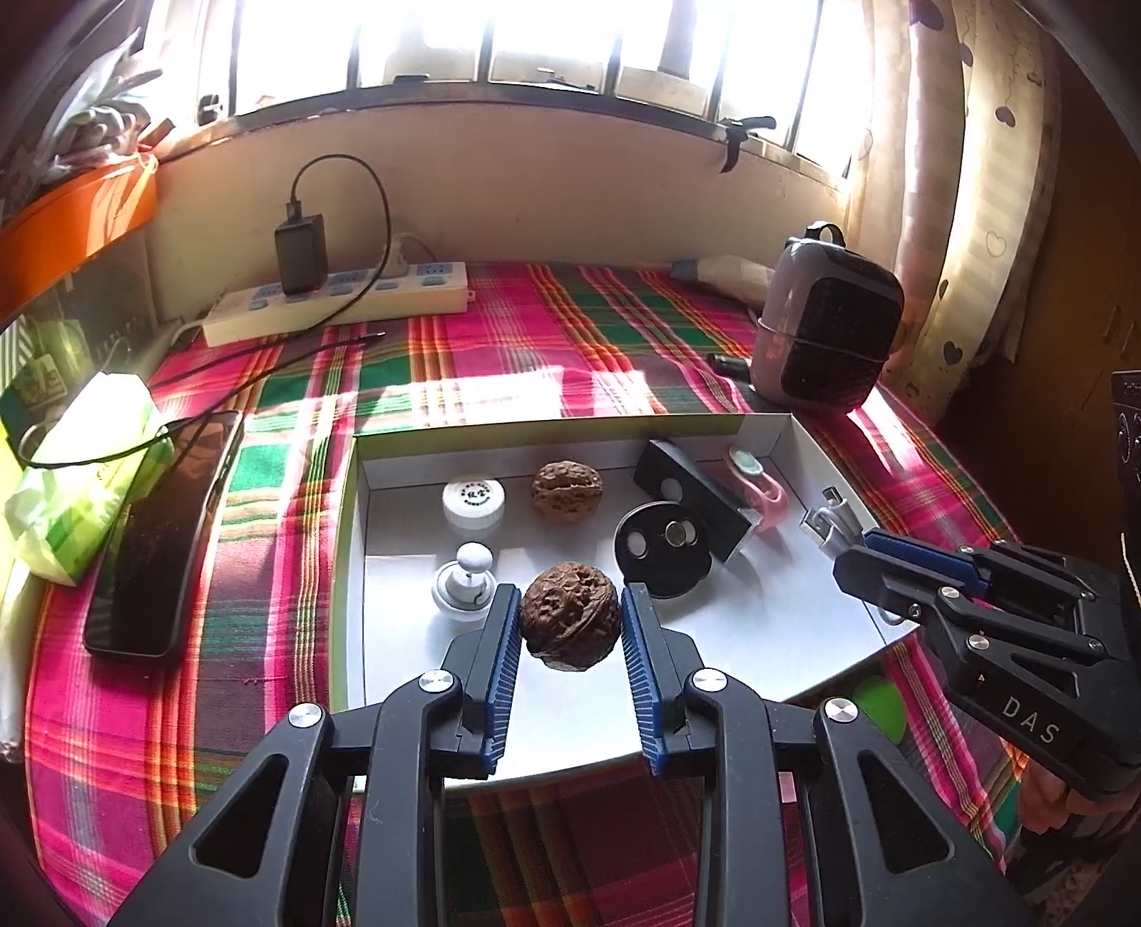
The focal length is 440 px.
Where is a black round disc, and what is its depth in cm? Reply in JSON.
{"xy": [659, 542], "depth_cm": 18.3}
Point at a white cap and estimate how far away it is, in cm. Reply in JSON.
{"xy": [473, 503], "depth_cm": 18.3}
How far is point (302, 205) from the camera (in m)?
0.330
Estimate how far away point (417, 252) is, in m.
0.410
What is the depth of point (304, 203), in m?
0.330
